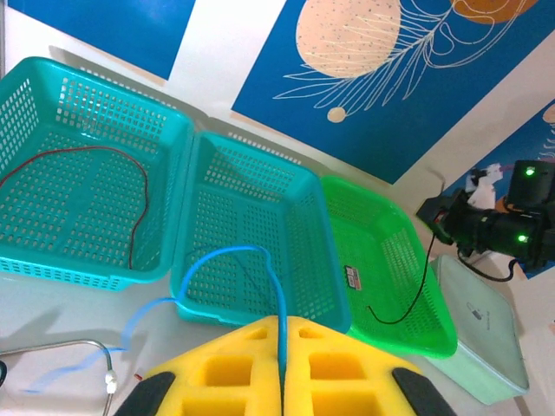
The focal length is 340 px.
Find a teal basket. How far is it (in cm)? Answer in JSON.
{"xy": [72, 207], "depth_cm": 50.0}
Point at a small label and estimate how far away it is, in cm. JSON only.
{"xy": [353, 279], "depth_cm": 70.8}
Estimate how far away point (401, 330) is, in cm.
67.6
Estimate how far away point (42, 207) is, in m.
0.477
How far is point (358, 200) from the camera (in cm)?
78.8
